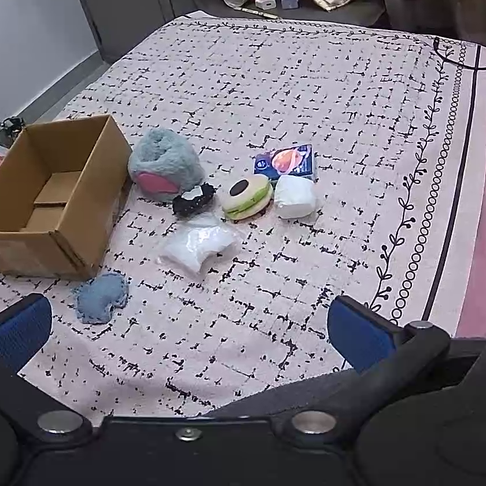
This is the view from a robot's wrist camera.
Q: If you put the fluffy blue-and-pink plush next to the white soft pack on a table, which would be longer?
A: The fluffy blue-and-pink plush.
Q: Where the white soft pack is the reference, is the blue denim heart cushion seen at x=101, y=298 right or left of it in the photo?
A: Left.
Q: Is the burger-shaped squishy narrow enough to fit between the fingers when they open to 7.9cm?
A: Yes.
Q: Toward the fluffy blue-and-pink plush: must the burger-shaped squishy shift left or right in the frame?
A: Left.
